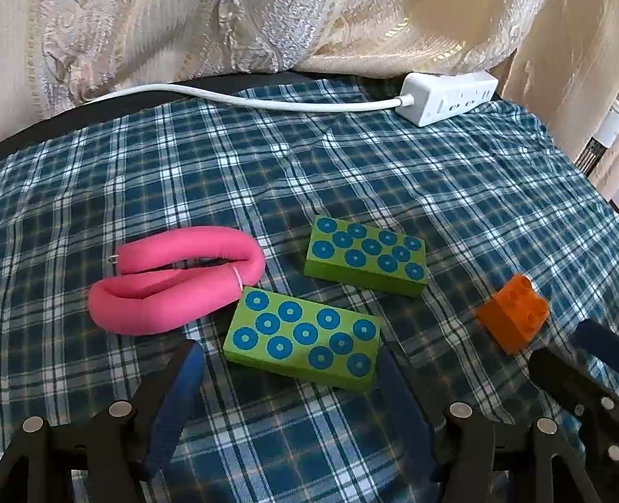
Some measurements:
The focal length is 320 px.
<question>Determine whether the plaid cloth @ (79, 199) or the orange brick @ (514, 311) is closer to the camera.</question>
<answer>The orange brick.</answer>
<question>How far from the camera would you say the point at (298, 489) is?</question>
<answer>Approx. 9.7 centimeters.</answer>
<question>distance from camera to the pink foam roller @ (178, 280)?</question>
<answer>Approx. 12.4 centimeters.</answer>
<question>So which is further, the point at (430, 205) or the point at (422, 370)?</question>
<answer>The point at (430, 205).</answer>
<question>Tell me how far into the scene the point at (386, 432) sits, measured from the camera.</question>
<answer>Approx. 11.6 centimeters.</answer>
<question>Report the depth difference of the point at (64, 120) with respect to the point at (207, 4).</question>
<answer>Approx. 3.4 centimeters.</answer>
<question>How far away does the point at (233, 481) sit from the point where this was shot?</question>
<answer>Approx. 9.6 centimeters.</answer>
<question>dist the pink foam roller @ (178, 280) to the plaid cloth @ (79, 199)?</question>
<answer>Approx. 11.1 centimeters.</answer>
